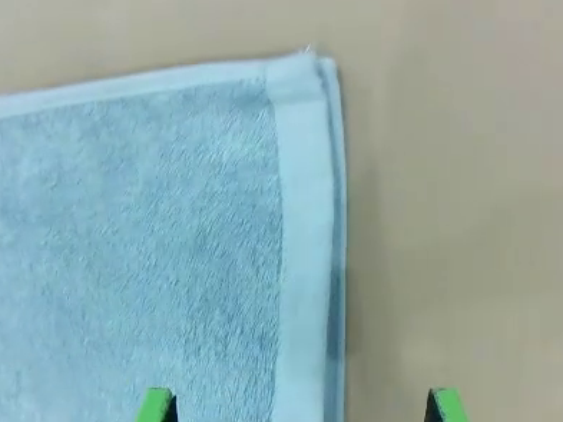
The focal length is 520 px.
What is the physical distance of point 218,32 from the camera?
187 millimetres

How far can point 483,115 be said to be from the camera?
17.3cm

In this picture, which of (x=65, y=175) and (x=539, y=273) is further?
(x=65, y=175)

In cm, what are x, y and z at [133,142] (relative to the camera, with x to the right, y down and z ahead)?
(-5.7, -2.7, 19.4)

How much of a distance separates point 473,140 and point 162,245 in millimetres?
121

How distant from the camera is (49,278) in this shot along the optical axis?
0.204 metres

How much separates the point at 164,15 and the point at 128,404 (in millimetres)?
159

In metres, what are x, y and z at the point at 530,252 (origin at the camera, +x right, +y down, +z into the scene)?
(0.090, 0.014, 0.173)

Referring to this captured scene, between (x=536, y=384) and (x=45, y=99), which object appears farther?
(x=45, y=99)

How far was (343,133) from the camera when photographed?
0.183 metres

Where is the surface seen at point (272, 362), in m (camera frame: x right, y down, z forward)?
(-0.003, 0.057, 0.190)

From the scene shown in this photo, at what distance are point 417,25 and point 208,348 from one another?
0.144 m

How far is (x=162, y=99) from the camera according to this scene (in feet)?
0.625

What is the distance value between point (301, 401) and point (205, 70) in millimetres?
129

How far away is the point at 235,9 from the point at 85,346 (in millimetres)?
149

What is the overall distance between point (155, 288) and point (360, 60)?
115 mm

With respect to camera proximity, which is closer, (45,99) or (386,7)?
(386,7)

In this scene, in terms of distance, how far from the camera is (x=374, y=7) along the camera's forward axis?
0.581 feet

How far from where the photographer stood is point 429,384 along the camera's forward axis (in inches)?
7.18

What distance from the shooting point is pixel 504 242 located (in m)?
0.175

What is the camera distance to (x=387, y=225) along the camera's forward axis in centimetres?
18.2
